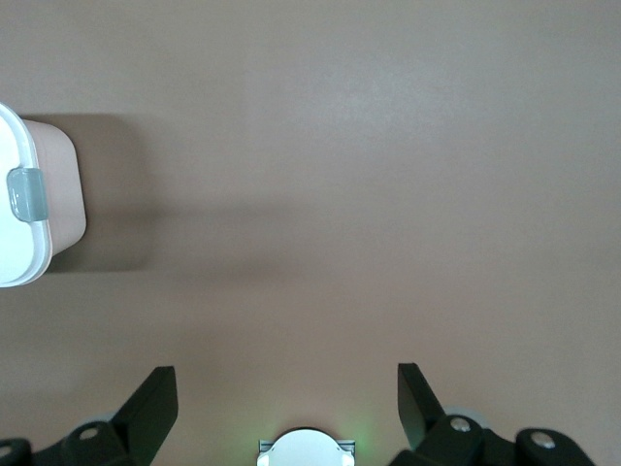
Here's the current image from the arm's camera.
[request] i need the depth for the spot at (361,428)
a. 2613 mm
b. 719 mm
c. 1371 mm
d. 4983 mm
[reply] b.
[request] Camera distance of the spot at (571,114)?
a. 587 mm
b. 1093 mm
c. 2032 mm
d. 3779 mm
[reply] a.
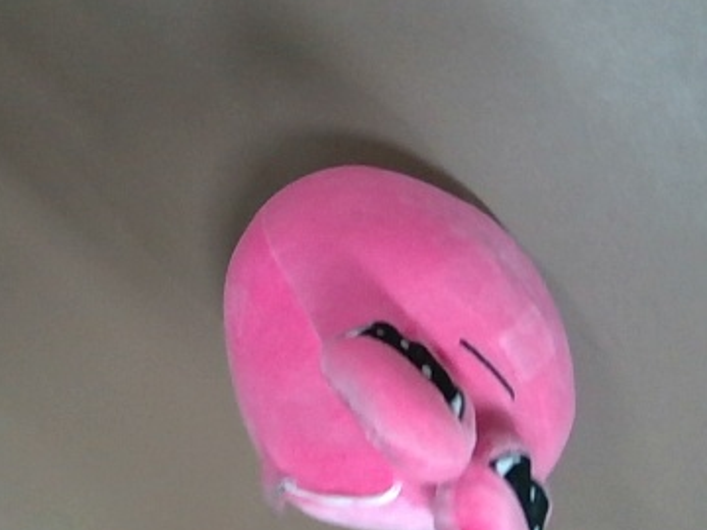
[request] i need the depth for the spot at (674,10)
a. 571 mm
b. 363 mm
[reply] b.
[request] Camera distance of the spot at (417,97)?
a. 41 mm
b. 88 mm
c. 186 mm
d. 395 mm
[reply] d.
